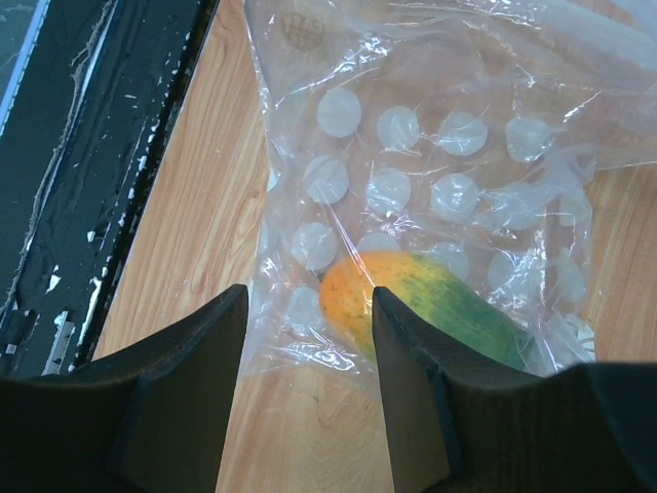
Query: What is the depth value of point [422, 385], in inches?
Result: 3.0 inches or so.
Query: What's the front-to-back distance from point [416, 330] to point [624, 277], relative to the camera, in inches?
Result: 5.2 inches more distance.
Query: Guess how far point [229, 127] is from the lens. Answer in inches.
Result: The depth is 10.9 inches.
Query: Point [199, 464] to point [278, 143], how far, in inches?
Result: Best guess: 8.4 inches.
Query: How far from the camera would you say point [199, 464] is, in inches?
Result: Maybe 3.7 inches.
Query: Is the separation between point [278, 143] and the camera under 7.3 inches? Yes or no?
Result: no
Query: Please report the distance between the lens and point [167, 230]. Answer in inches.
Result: Its depth is about 10.9 inches.
